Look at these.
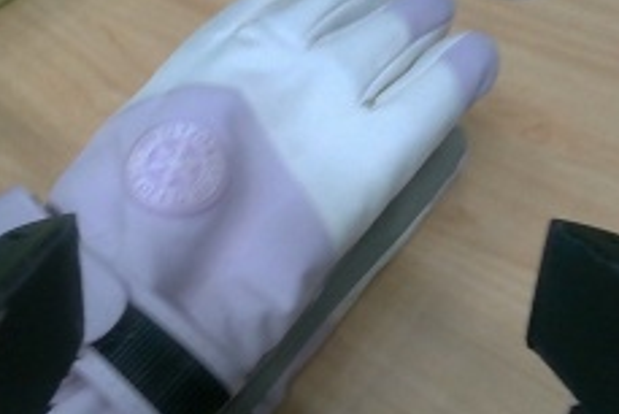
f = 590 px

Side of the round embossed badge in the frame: left.
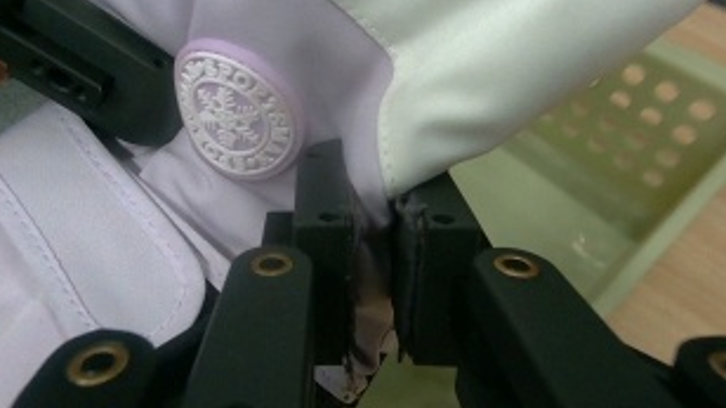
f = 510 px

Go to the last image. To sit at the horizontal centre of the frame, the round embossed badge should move right.
